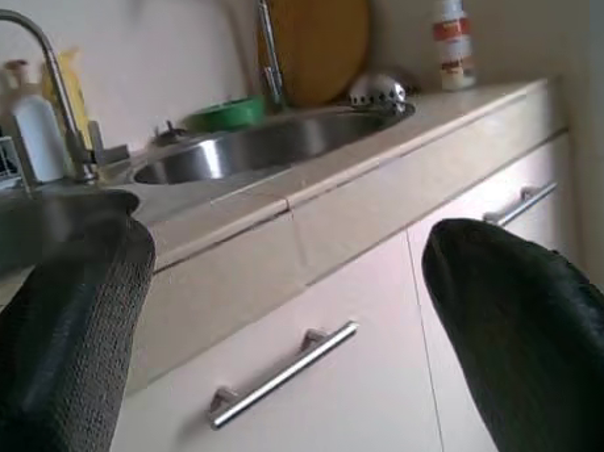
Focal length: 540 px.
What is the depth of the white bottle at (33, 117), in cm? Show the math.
Physical span: about 18.6 cm
Edge pixels: (17, 60), (52, 180)
Span in pixels = sqrt((52 - 17)^2 + (180 - 60)^2) = 125 px
Depth = focal length * physical span / span in pixels = 540 * 18.6 / 125 = 80.4 cm
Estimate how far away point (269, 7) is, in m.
1.102
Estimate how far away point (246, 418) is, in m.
0.418
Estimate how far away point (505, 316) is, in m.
0.074
